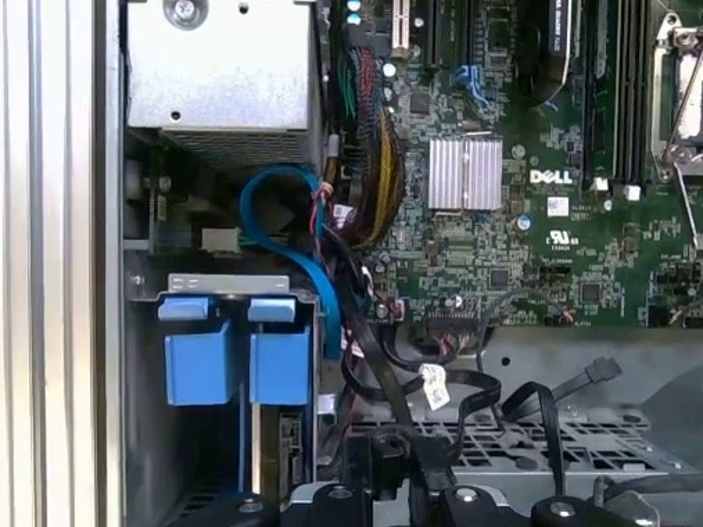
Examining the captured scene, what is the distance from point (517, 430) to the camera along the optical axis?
31.9 centimetres

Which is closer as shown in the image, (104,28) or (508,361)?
(104,28)

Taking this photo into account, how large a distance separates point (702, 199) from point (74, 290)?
0.40 meters

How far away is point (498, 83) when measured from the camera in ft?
1.10

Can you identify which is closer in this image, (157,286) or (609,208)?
(157,286)

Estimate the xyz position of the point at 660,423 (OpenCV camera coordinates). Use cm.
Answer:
(17.0, 8.8, 29.6)

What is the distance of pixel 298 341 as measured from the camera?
0.656 feet

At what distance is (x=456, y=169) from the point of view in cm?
33.1

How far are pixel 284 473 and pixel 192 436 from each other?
9.8 cm

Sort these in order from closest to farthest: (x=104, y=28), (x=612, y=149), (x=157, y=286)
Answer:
1. (x=104, y=28)
2. (x=157, y=286)
3. (x=612, y=149)

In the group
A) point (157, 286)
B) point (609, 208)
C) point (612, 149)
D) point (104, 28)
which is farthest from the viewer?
point (609, 208)

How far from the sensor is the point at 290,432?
0.673ft

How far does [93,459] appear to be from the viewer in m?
0.36

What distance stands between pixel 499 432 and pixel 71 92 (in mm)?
340

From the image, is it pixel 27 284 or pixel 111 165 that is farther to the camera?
pixel 27 284

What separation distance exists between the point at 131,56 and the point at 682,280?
0.33 metres

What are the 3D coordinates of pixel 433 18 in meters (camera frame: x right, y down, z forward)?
(0.048, -0.143, 0.328)

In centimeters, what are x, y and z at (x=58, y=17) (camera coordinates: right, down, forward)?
(-18.7, -15.7, 35.4)

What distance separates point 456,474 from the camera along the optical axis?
25.6cm

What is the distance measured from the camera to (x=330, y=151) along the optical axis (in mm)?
331

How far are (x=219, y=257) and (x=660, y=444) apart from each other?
257 mm

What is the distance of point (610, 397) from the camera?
35.2 centimetres

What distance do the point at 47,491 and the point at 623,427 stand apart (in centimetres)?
37.6
